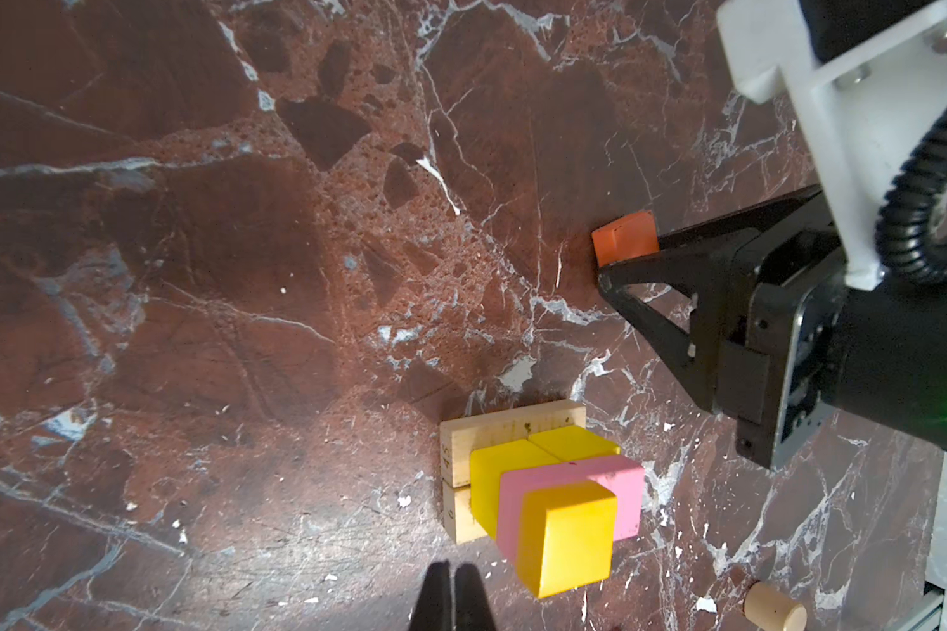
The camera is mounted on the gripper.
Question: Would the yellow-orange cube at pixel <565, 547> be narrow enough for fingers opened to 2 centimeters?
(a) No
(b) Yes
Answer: a

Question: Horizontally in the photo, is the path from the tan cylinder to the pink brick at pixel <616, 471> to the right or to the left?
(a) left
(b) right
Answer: a

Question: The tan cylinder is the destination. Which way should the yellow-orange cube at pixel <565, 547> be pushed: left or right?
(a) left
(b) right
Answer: b

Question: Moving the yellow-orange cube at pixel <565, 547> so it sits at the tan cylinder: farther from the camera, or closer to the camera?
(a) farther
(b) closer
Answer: a

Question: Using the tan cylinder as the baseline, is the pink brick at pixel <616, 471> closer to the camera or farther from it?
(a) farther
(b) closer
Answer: b

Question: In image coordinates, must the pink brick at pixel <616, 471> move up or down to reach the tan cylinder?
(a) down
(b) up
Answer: a

